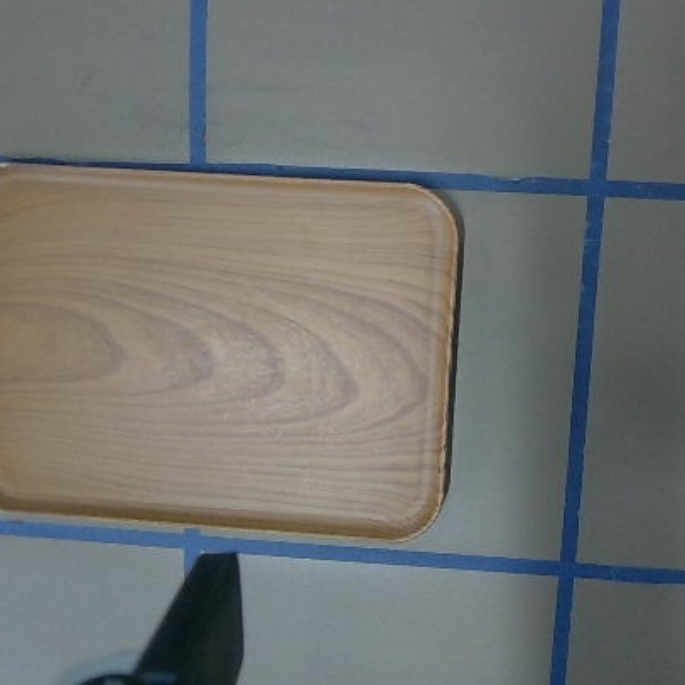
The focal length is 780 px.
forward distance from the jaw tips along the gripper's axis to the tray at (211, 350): 0.333 m
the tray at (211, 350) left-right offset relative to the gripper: 0.142 m to the left
